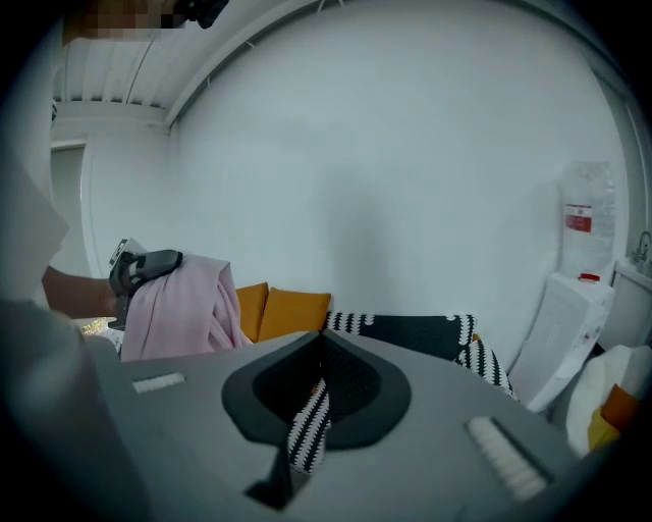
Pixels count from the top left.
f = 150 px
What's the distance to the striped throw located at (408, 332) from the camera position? 69.1 cm
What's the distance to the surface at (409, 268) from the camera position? 68.3 cm
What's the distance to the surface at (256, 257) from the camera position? 105.2 cm
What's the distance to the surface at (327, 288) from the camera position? 88.3 cm
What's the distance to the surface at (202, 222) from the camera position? 125.4 cm
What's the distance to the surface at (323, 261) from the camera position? 85.3 cm
